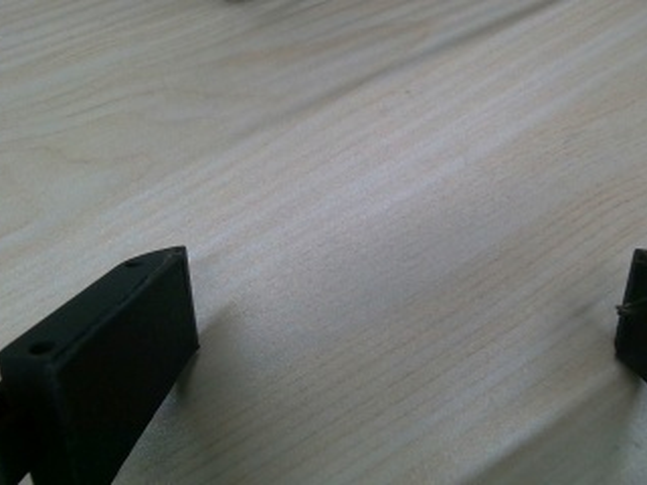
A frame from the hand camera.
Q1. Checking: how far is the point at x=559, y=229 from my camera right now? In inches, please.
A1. 4.2 in.

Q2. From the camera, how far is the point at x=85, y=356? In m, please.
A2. 0.063 m.

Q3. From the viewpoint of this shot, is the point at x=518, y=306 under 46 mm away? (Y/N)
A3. N.

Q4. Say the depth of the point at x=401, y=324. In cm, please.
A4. 10.1 cm.

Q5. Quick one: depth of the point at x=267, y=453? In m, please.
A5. 0.093 m.

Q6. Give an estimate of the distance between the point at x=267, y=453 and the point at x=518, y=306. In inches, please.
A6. 2.6 in.

